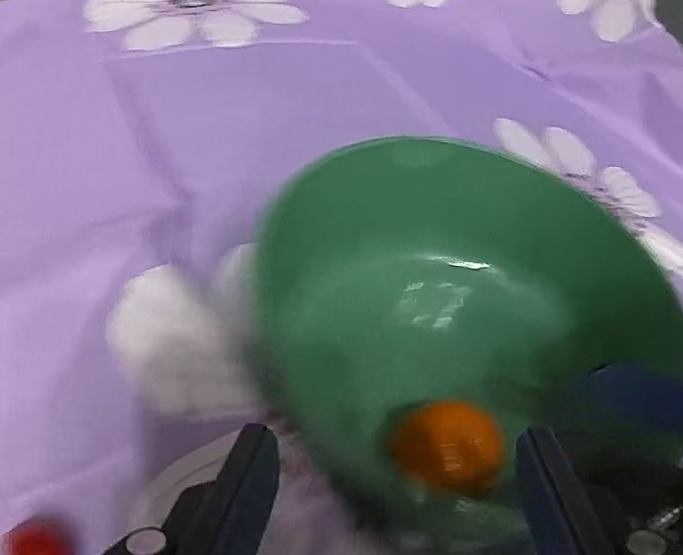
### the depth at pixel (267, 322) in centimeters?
19.9 cm

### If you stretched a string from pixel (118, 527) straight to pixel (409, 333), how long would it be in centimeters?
16.6 cm

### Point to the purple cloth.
(46, 136)

